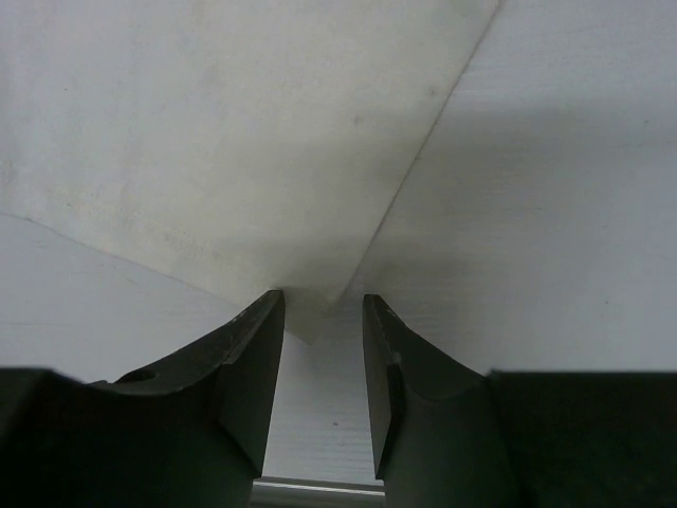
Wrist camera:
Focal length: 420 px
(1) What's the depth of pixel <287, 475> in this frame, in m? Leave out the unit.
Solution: 0.206
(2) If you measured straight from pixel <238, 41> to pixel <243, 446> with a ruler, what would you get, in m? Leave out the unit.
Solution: 0.109
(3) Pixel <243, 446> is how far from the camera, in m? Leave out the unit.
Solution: 0.095
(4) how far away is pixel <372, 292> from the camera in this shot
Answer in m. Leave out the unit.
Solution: 0.149
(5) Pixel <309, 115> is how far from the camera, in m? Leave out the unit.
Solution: 0.126
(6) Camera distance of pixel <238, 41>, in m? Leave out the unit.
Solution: 0.120
